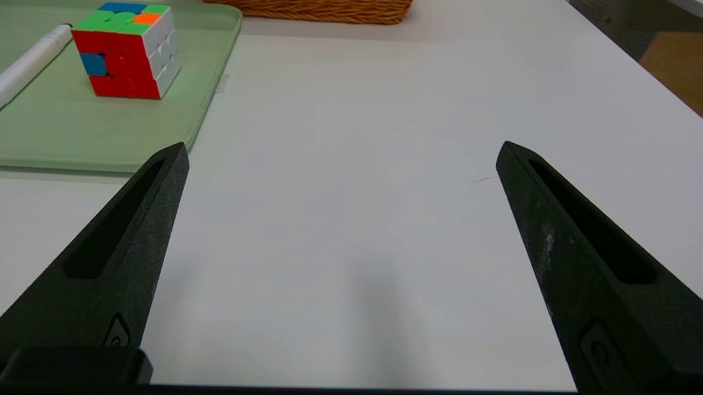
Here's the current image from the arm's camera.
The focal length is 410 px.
Width across the coloured puzzle cube, please. Answer in mm. Roughly is fine. Answer: 76 millimeters.
